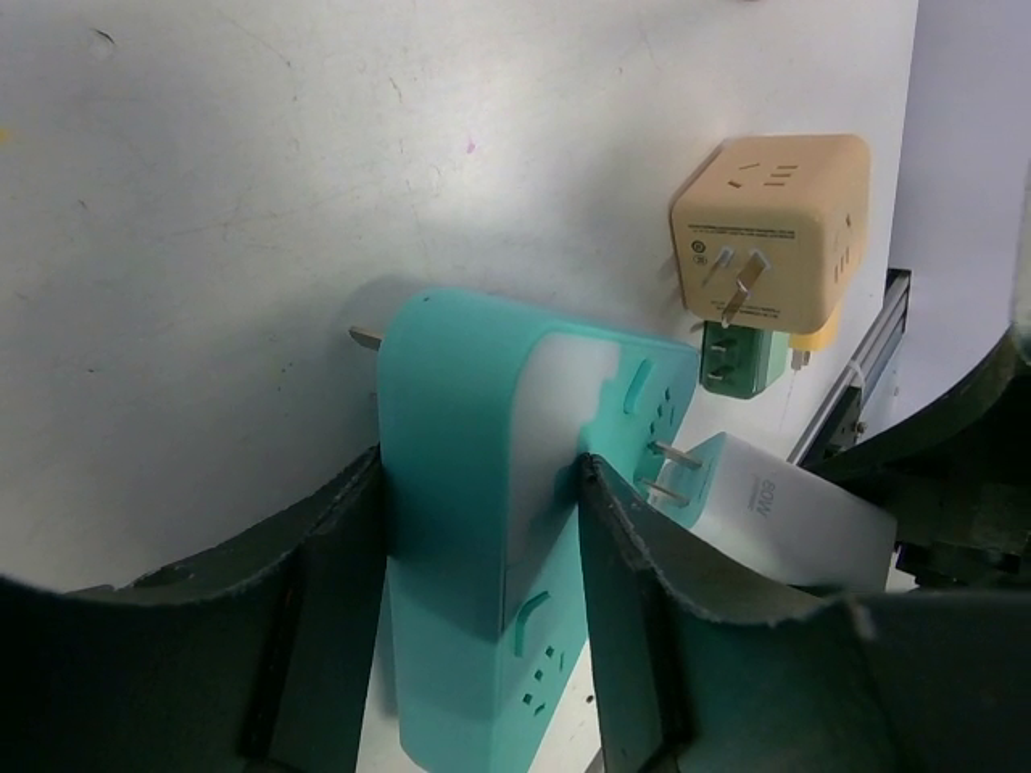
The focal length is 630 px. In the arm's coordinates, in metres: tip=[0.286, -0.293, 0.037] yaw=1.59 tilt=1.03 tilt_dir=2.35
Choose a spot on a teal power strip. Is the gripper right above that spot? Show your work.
Teal power strip: at (500, 387)
Going straight down, the gripper lands at: (488, 465)
Offset right in the picture ≈ -0.021 m
Offset up in the picture ≈ 0.027 m
Picture right, in the arm's axes = (cos(yaw), sin(yaw)) = (cos(1.59), sin(1.59)) = (-0.019, 1.000)
Picture up, in the arm's axes = (-sin(yaw), cos(yaw)) = (-1.000, -0.019)
Move = offset right × picture right + offset up × picture up = -0.021 × (-0.019, 1.000) + 0.027 × (-1.000, -0.019) = (-0.027, -0.022) m
Goal = tip + move = (0.286, -0.293) + (-0.027, -0.022) = (0.259, -0.315) m
Length of the move = √((-0.027)² + (-0.022)²) = 0.035 m
Lined up (within 0.02 m)? 0.035 ≥ 0.02, so no
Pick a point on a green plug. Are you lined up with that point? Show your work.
Green plug: at (743, 358)
Going straight down, the gripper lands at: (488, 465)
Offset right in the picture ≈ 0.173 m
Offset up in the picture ≈ 0.000 m
Picture right, in the arm's axes = (cos(yaw), sin(yaw)) = (cos(1.59), sin(1.59)) = (-0.019, 1.000)
Picture up, in the arm's axes = (-sin(yaw), cos(yaw)) = (-1.000, -0.019)
Move = offset right × picture right + offset up × picture up = 0.173 × (-0.019, 1.000) + 0.000 × (-1.000, -0.019) = (-0.003, 0.173) m
Goal = tip + move = (0.286, -0.293) + (-0.003, 0.173) = (0.283, -0.120) m
Length of the move = √((-0.003)² + 0.173²) = 0.173 m
Lined up (within 0.02 m)? 0.173 ≥ 0.02, so no
